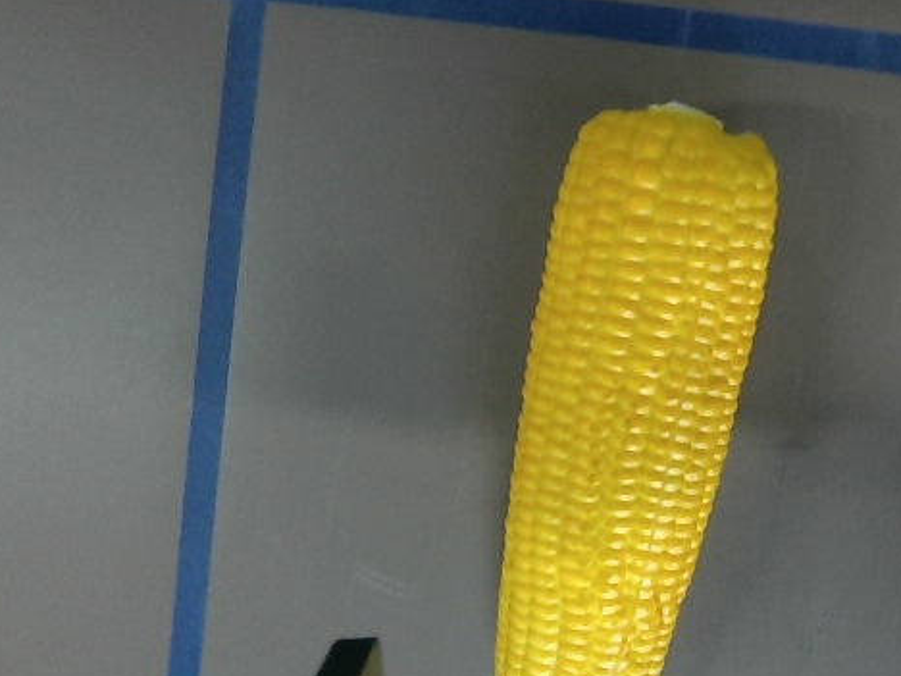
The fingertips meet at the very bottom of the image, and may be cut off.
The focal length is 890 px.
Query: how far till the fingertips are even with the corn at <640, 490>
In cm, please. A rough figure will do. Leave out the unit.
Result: 4
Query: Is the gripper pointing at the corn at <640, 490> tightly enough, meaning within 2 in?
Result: yes
